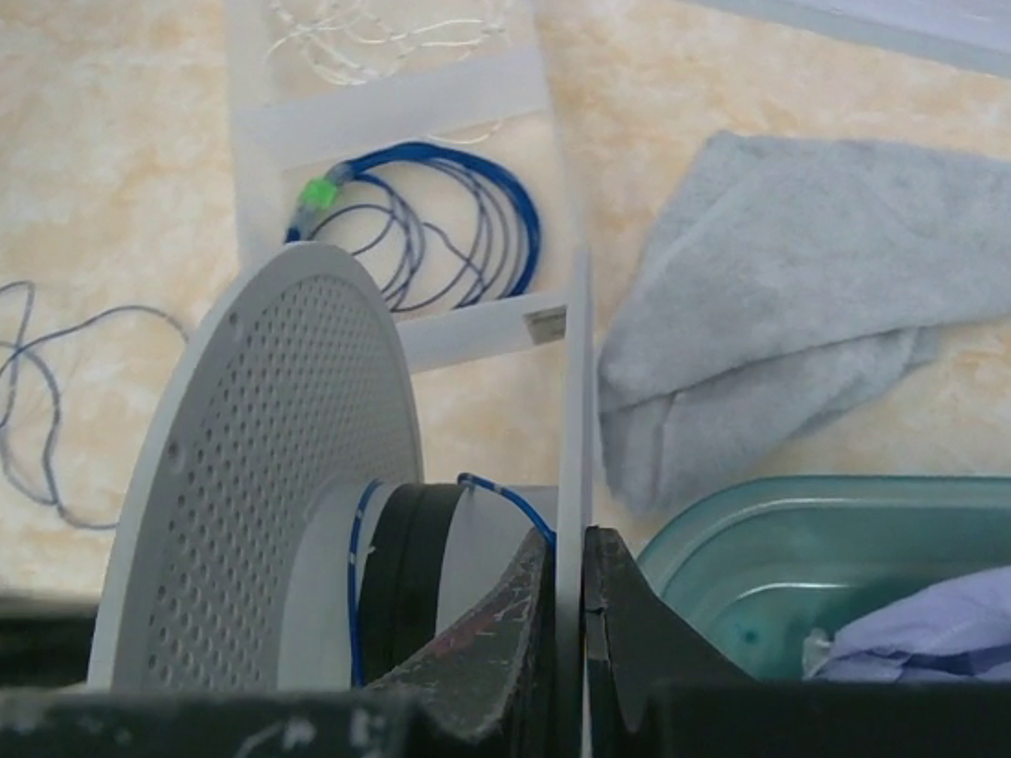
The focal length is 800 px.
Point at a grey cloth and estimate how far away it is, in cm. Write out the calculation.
Location: (831, 247)
Edge pixels: (720, 132), (872, 397)
Size in the image = sqrt((872 - 720)**2 + (397 - 132)**2) = 305 px
Actual size ~ 16.0 cm
Depth = focal length * actual size / size in the image = 800 * 16.0 / 305 = 42.0 cm
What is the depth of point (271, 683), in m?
0.158
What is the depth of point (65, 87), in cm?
50.9
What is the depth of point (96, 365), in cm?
45.2
